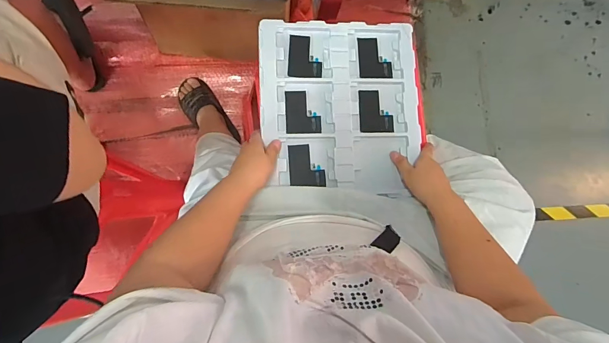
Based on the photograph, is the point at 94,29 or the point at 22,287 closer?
the point at 22,287

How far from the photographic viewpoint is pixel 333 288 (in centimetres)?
29.1

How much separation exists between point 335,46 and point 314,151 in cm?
19.4

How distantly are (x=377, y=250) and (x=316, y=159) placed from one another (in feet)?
0.847

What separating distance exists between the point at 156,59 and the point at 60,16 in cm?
24.5

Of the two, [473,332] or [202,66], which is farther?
[202,66]

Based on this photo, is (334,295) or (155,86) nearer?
(334,295)

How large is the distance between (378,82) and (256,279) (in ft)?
1.538

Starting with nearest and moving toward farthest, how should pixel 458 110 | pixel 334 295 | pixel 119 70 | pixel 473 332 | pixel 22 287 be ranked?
1. pixel 473 332
2. pixel 334 295
3. pixel 22 287
4. pixel 119 70
5. pixel 458 110

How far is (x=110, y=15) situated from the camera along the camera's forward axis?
44.39 inches

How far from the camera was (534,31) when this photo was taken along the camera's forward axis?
128.1 cm

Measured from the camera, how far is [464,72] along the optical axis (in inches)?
47.83

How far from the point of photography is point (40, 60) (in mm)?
543

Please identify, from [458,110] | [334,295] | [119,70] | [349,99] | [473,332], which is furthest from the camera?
[458,110]

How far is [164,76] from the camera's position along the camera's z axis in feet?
3.518

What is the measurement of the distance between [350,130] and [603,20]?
1.299 m

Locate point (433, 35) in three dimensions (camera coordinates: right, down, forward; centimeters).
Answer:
(43.9, -46.3, 120.3)

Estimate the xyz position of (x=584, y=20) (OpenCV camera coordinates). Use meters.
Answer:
(1.023, -0.551, 1.281)

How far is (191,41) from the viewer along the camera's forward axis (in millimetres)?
945

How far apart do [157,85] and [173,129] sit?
0.137 metres

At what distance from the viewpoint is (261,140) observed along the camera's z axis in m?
0.592

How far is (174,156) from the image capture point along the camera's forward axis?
3.664 ft

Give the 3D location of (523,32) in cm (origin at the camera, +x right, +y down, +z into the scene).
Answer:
(80.2, -50.8, 129.0)
